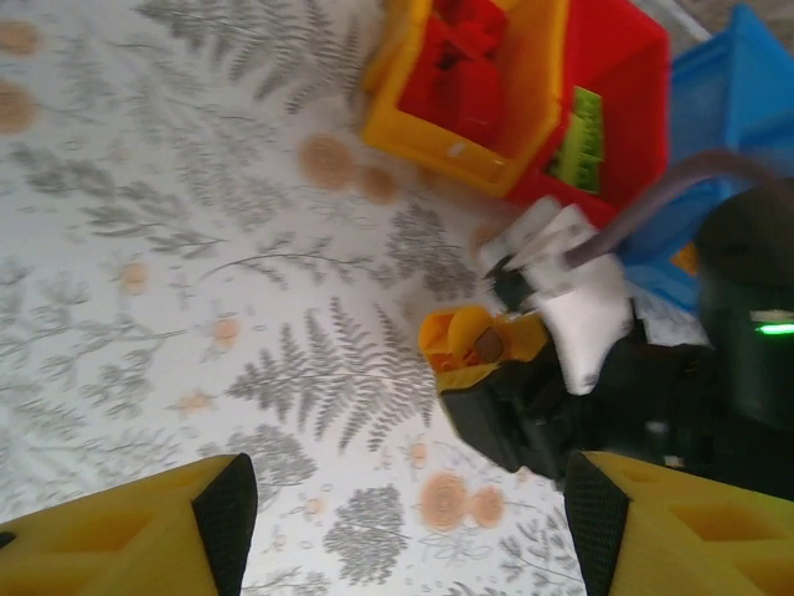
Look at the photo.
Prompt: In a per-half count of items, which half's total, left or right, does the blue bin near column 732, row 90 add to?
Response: right

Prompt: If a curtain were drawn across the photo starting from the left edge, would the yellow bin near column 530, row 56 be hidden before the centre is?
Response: no

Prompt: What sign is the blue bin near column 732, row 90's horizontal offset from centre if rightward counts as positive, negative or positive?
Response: positive

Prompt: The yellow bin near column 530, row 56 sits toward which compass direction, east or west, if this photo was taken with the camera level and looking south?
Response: west

